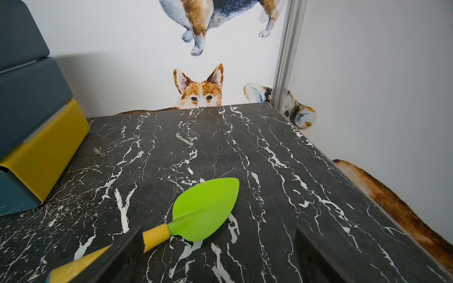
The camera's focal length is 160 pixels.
Q1. Is the closest approach of the TCP's axis to the green shovel at (203, 205) within 3 cm?
A) No
B) Yes
A1. A

Q2. Along the line the hand is pointing, how far ahead of the fingertips does the green shovel at (203, 205) lie?
A) 28.4 cm
B) 9.5 cm
C) 16.4 cm
D) 49.1 cm
A2. B

